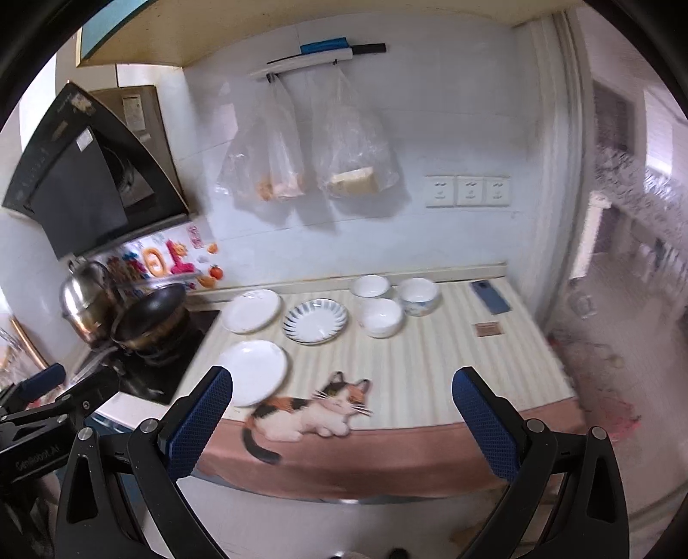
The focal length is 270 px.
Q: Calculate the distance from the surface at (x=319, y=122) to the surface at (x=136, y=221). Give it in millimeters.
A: around 648 mm
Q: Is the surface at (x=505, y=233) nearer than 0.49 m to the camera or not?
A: no
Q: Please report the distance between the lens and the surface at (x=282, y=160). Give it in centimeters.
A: around 54.8 cm
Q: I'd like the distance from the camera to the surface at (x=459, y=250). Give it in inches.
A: around 30.0 in
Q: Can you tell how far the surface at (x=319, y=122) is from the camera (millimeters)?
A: around 543 mm
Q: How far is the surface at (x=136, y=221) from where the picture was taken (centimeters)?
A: around 65.0 cm
